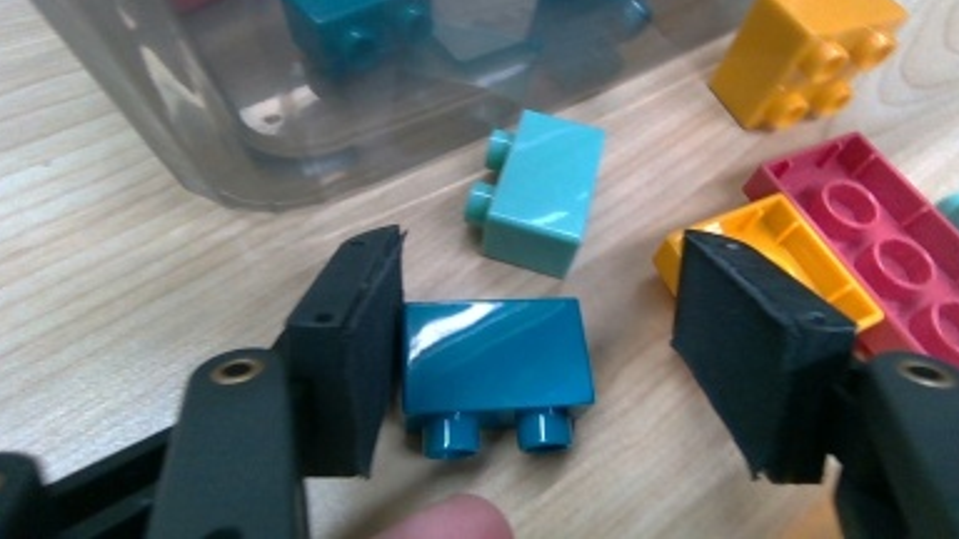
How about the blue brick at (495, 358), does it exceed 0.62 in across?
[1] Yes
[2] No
[1] Yes
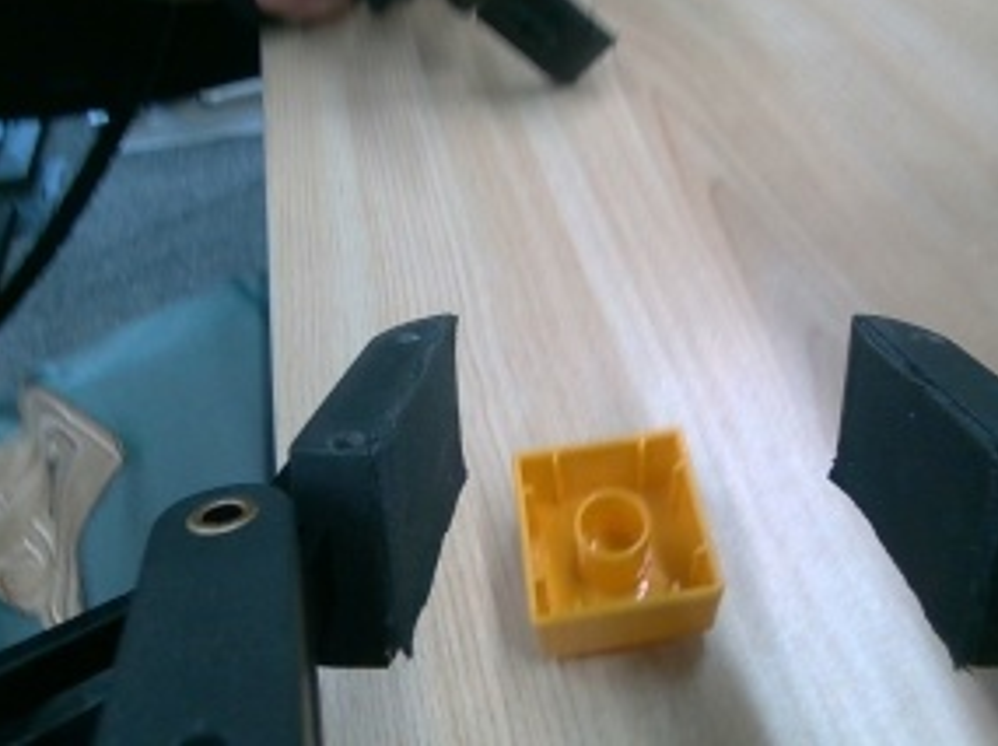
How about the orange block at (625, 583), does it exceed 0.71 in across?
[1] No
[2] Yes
[2] Yes
